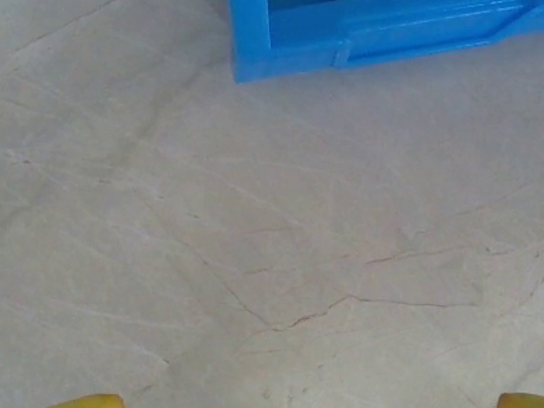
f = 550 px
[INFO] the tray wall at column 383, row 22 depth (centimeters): 19
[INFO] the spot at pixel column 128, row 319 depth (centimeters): 23
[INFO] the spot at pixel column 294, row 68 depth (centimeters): 21
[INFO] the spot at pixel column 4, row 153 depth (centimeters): 23
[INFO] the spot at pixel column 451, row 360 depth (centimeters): 24
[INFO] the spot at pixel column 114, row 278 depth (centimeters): 23
